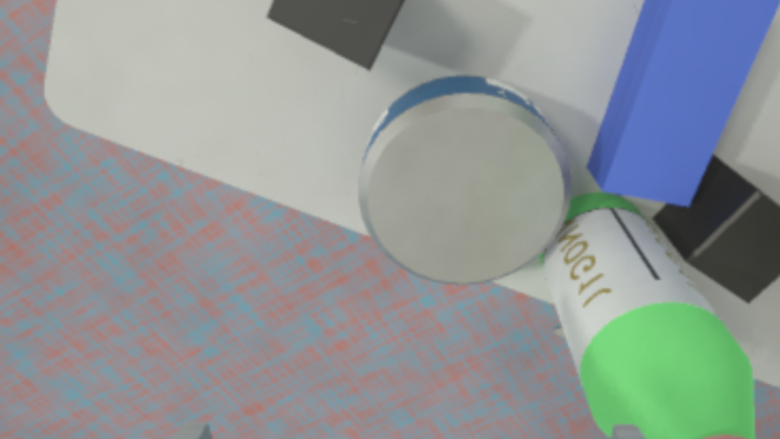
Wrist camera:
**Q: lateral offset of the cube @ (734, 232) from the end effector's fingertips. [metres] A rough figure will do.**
Right 0.12 m.

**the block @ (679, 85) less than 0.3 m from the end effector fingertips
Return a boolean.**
True

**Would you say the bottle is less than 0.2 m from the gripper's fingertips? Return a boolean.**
True

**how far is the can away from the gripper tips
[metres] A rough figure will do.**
0.11 m.

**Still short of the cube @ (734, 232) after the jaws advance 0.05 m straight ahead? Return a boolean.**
True

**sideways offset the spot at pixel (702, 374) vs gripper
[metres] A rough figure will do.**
Right 0.08 m.

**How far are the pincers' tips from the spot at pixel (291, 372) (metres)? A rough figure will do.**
0.21 m.

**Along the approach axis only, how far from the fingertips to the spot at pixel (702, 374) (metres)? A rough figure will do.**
0.04 m.

